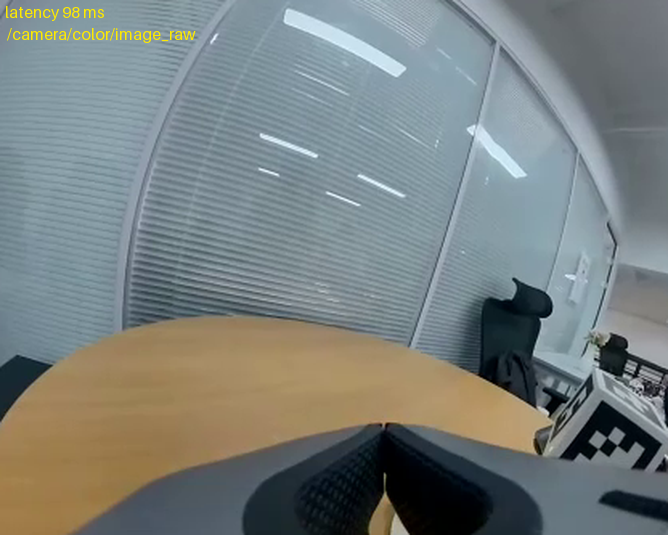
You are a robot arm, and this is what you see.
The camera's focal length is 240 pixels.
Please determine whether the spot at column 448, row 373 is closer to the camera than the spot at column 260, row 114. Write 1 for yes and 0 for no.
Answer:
1
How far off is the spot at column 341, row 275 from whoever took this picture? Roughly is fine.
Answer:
About 848 mm.
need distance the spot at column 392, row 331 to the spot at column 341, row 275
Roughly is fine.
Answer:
About 323 mm.
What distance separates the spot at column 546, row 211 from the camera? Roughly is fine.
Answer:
About 1143 mm.
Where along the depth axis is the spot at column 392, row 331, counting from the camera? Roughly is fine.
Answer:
About 931 mm.
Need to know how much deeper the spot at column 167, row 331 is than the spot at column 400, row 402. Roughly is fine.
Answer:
About 96 mm.
